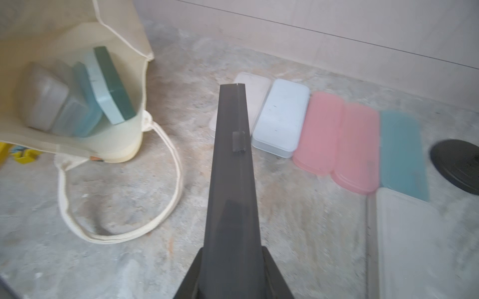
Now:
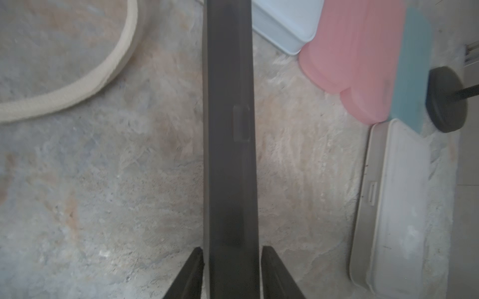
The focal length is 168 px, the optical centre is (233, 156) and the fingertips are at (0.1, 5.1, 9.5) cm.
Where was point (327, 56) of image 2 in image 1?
[311, 155]
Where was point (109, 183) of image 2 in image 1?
[187, 231]
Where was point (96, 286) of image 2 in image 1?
[175, 287]
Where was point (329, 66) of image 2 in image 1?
[313, 160]
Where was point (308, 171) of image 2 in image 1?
[309, 230]
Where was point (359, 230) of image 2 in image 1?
[371, 287]
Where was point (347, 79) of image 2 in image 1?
[330, 165]
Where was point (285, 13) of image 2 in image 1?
[275, 140]
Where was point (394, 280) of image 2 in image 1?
out of view
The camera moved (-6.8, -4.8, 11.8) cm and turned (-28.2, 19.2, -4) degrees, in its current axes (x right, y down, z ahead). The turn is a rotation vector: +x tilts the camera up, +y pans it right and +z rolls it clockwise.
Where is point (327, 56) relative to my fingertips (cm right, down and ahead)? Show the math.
Same point in image 1: (311, 155)
Lens distortion: small
Corrected for the turn = (311, 155) rotated by (28.2, -19.2, 4) degrees = (257, 73)
Disparity in x = 257 - 327 = -70 px
Pixels from centre = 257 - 233 = 24 px
Depth = (focal length · move right - pixels from centre · move ahead) / disparity = (168 · (-6.8) - 24 · 11.8) / (-70) = (-1142.4 - 283.2) / (-70) = -1425.6 / (-70) = 20.4 cm
Right of the camera ≈ 11.6 cm
Down from the camera ≈ -11.4 cm
From the fingertips = (right, down, depth) - fingertips = (11.6, -11.4, 20.4) - (0.1, 5.1, 9.5) = (11.5, -16.5, 10.9) cm
Between the fingers? no
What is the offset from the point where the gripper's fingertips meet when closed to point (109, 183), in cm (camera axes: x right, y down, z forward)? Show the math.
Same point in image 1: (187, 231)
Lens distortion: small, but non-square pixels can throw off triangulation
Depth by eye ≈ 12.9 cm
Right of the camera ≈ -9.5 cm
Down from the camera ≈ 1.9 cm
From the fingertips = (right, down, depth) - fingertips = (-9.5, 1.9, 12.9) - (0.1, 5.1, 9.5) = (-9.6, -3.2, 3.4) cm
Between the fingers? no
